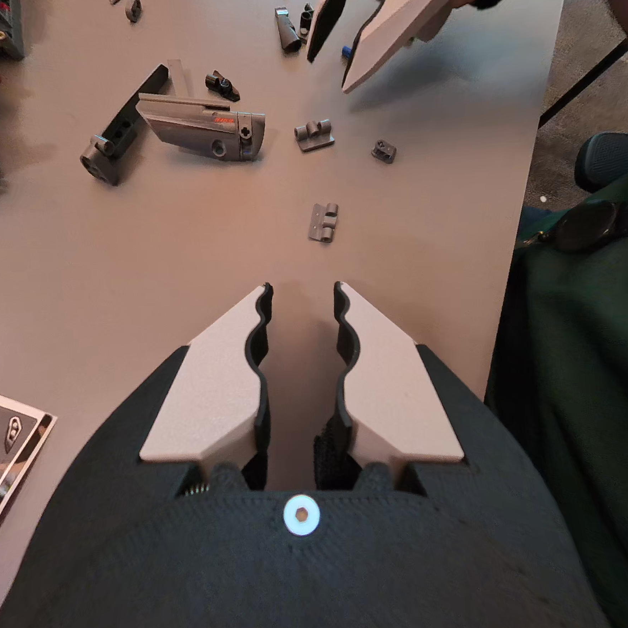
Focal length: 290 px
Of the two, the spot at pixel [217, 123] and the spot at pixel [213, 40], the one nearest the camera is the spot at pixel [217, 123].
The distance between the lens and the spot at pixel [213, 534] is 0.046 meters.
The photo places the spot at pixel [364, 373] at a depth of 0.083 meters.
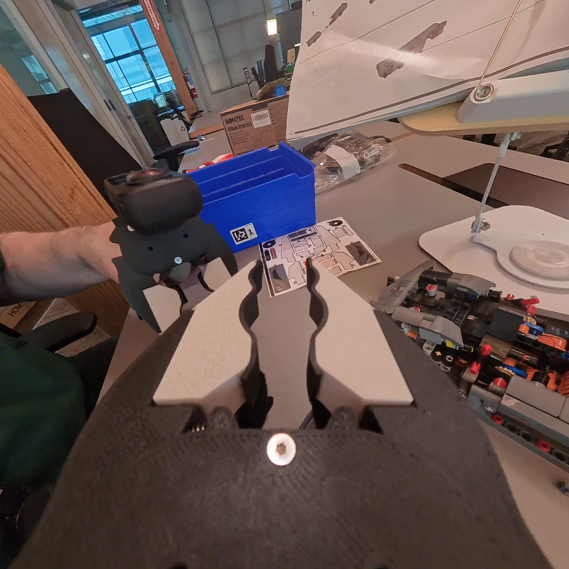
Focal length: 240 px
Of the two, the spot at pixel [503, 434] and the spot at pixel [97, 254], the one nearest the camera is the spot at pixel [503, 434].
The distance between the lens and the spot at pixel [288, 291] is 0.330 meters.
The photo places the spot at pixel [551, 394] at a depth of 0.146 meters.
